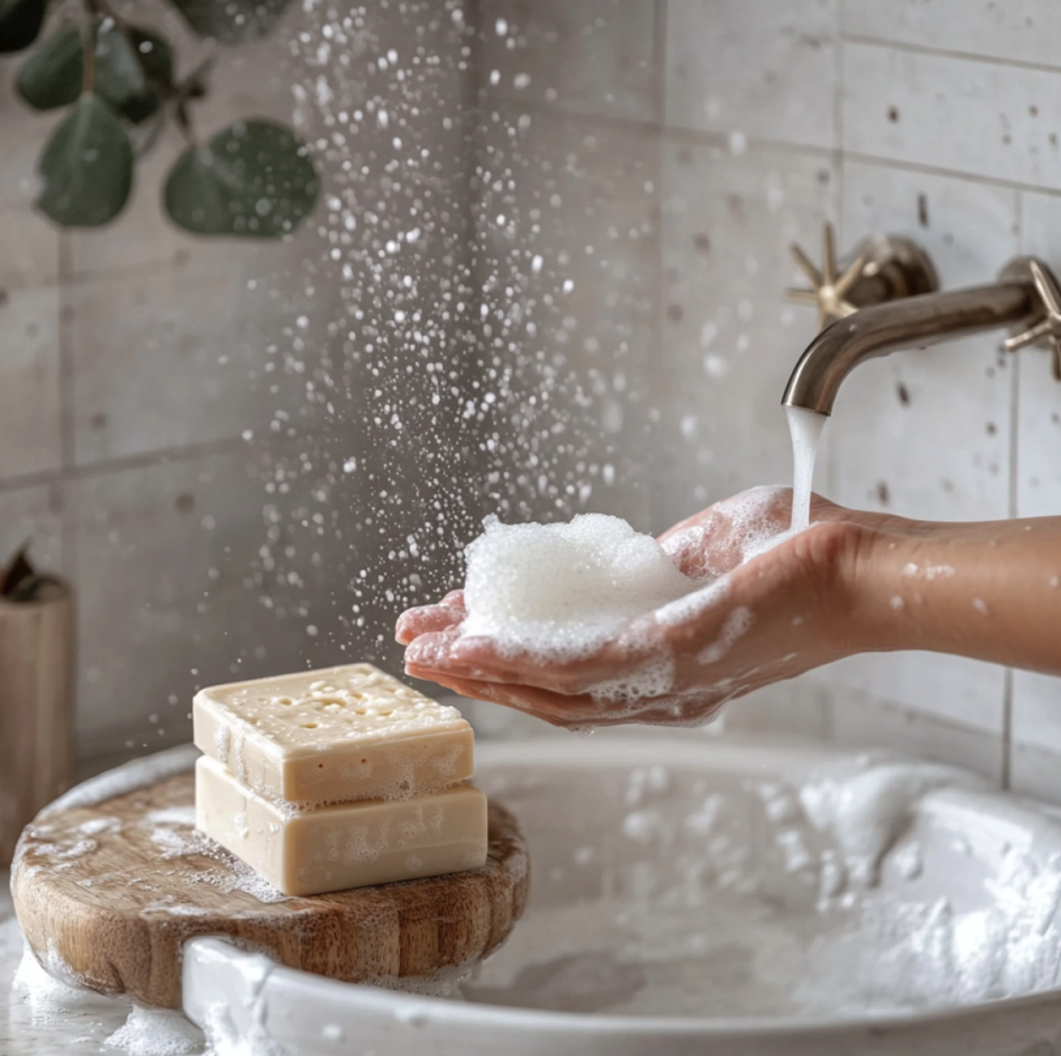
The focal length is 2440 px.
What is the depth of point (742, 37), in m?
1.107
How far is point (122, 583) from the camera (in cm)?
115.0
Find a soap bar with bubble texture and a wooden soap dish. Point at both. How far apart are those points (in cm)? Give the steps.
Soap bar with bubble texture: pixel (341, 835), depth ~ 79.8 cm
Wooden soap dish: pixel (192, 889), depth ~ 80.4 cm
Offset in the image plane ~ 5.3 cm
Depth offset = 80.4 - 79.8 = 0.6 cm
Straight-line distance = sqrt(offset in the image plane**2 + depth offset**2) = sqrt(5.3**2 + 0.6**2) = 5.3 cm
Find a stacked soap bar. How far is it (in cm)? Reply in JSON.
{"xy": [337, 779], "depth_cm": 79.6}
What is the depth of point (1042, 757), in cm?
103.0
